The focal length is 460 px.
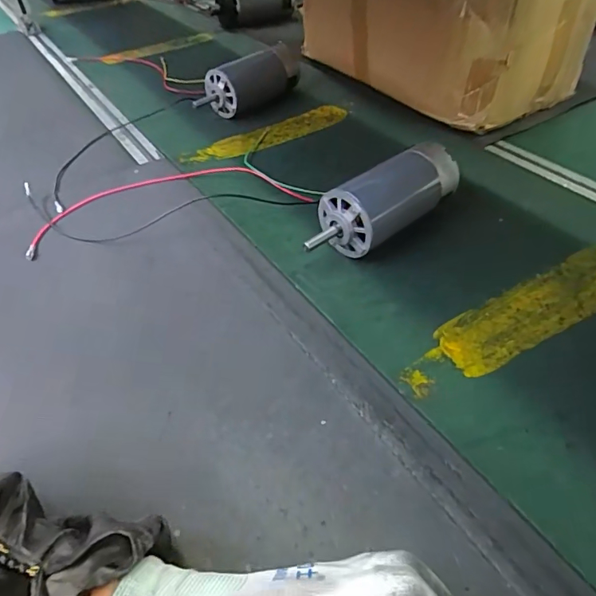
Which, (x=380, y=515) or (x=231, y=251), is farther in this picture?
(x=231, y=251)

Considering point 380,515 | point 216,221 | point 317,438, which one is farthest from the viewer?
point 216,221

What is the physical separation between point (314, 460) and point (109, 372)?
220mm

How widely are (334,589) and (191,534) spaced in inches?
6.02

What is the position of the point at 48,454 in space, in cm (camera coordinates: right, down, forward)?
(-20.9, 13.1, 38.6)

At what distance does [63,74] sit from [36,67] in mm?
121

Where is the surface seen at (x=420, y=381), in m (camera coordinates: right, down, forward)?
(0.109, 0.074, 0.412)

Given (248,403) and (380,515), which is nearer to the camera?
(380,515)

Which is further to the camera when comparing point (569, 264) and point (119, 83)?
point (119, 83)

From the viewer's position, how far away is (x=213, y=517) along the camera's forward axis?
0.343 meters

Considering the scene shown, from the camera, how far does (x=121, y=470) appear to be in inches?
14.73

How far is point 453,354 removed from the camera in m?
0.438

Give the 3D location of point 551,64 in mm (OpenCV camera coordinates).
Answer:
(397, -365, 722)

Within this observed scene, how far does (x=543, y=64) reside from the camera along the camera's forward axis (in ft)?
2.344

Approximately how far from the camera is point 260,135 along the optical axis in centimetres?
77.1

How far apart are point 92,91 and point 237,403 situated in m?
0.818

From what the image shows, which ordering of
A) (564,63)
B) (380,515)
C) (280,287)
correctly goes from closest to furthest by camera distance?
1. (380,515)
2. (280,287)
3. (564,63)

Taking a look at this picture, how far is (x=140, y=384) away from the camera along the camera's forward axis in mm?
433

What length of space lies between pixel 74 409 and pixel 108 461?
6.7 cm

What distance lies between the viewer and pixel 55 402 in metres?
0.420

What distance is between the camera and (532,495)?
0.337m

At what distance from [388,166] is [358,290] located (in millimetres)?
156

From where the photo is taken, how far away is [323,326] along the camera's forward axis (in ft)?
1.503
